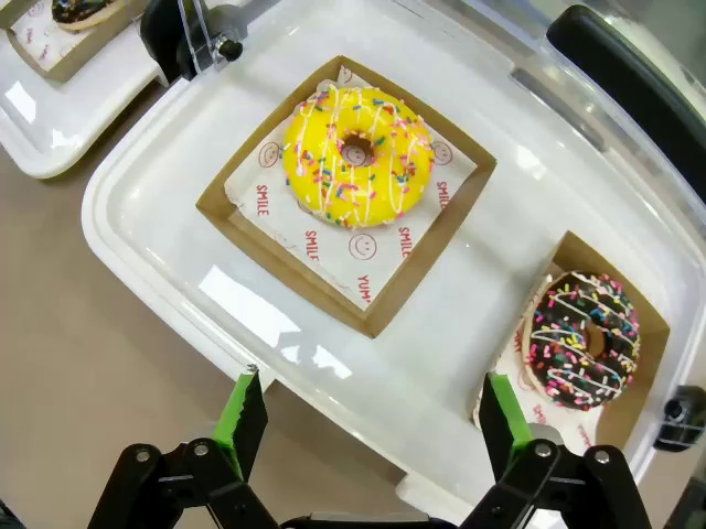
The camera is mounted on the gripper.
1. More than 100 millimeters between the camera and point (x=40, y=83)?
yes
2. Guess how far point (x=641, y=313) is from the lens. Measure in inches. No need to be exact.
10
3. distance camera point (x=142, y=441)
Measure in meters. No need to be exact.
0.22
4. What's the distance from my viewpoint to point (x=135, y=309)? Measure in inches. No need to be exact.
9
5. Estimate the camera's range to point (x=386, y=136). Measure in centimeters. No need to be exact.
23
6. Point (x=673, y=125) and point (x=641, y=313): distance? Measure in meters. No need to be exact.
0.23
